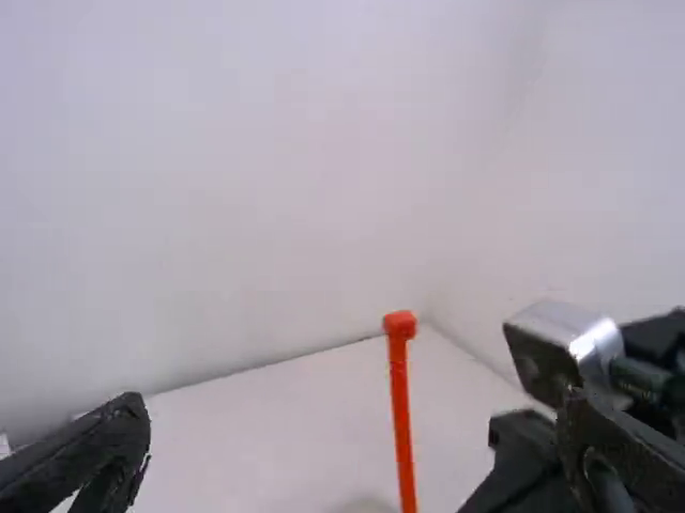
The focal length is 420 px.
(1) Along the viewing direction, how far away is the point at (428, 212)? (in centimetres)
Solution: 84.9 cm
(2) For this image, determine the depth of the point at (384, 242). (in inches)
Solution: 31.2 in
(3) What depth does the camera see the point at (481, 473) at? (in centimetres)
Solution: 63.4 cm
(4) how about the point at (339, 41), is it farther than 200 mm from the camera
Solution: yes
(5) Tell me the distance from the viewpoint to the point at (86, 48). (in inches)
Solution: 14.2 in
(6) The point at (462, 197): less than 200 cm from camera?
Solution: yes
